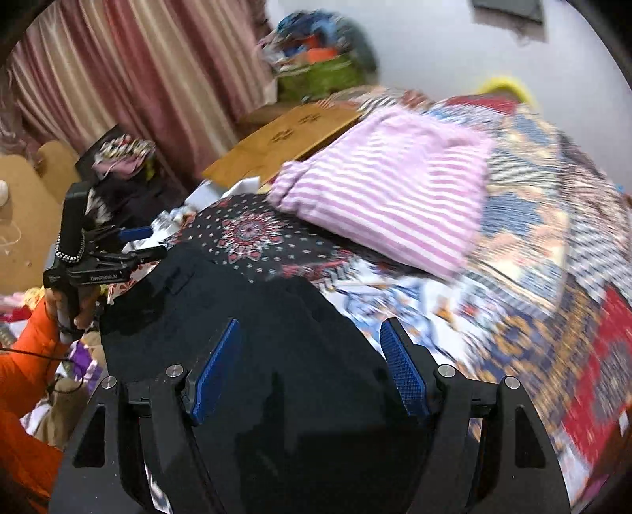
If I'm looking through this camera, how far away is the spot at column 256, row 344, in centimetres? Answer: Measured from the camera, the spot at column 256, row 344 is 19.2 centimetres away.
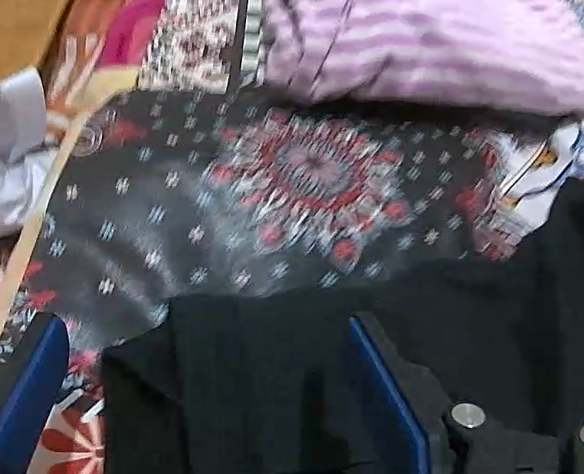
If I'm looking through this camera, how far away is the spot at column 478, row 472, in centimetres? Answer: Measured from the camera, the spot at column 478, row 472 is 6.5 centimetres away.
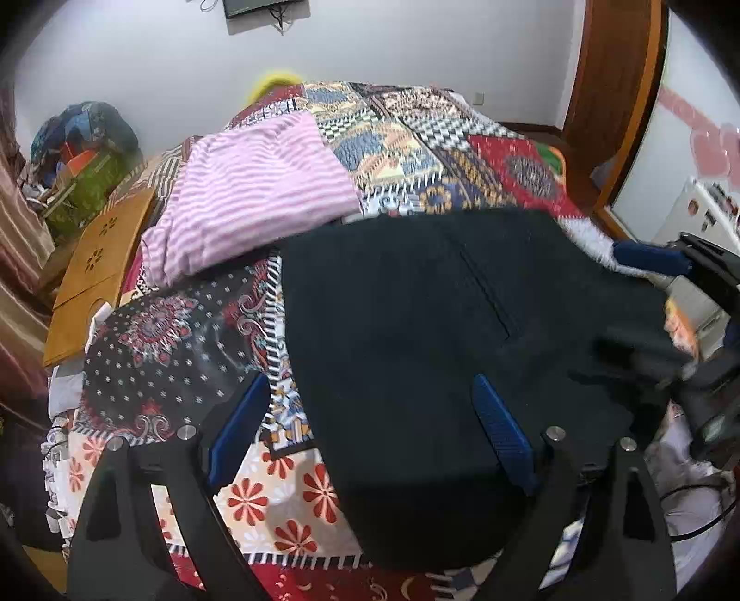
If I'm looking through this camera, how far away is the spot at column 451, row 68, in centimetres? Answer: Measured from the camera, the spot at column 451, row 68 is 125.5 centimetres away.
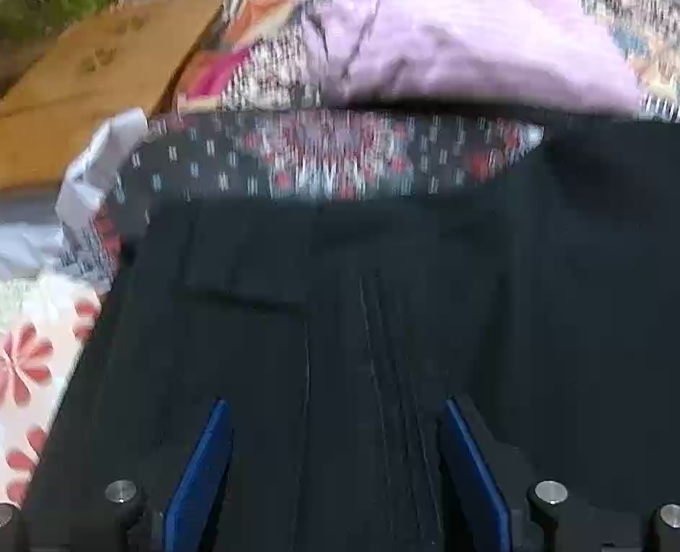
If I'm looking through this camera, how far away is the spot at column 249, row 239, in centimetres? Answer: Measured from the camera, the spot at column 249, row 239 is 17.8 centimetres away.
